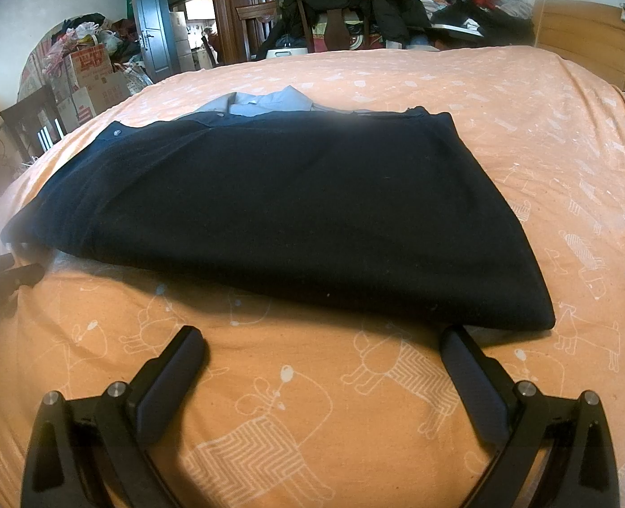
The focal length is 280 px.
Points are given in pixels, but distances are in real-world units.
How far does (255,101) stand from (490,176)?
14.21 inches

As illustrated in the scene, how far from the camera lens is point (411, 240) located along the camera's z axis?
117mm

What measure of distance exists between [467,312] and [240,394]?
0.10 metres

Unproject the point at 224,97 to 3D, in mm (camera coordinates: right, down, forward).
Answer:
(-146, -257, 385)

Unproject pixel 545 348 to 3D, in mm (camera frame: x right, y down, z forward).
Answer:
(114, 47, 93)

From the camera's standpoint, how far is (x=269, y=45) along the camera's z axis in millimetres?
1289

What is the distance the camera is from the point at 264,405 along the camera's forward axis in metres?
0.09

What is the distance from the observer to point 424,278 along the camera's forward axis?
104 millimetres

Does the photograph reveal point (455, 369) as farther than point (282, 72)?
No

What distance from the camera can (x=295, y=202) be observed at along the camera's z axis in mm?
137

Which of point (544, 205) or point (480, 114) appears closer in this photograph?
point (544, 205)

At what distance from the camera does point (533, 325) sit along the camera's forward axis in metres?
0.09

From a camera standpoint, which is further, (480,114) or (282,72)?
(282,72)

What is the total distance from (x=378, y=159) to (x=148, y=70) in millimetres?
2433

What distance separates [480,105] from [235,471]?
508mm

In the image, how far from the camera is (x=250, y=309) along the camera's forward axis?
12.6 centimetres

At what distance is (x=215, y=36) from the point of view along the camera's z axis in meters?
1.53
